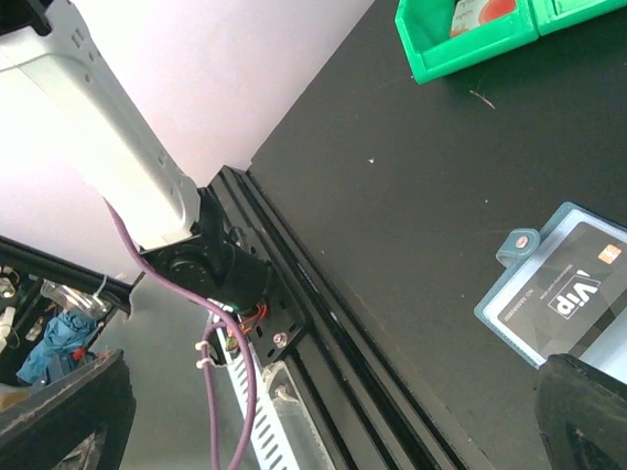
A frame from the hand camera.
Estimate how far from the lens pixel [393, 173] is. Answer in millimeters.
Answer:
The camera is 443 mm from pixel [393, 173].
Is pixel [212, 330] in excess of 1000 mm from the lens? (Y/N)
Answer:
N
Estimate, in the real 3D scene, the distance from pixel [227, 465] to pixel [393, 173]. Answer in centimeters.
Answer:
Roughly 33.2 cm in a straight line.
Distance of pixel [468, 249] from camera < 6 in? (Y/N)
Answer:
N
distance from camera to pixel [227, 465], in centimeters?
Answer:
Somewhere near 42.0 cm.
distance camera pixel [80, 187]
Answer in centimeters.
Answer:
The camera is 66.9 cm from pixel [80, 187].
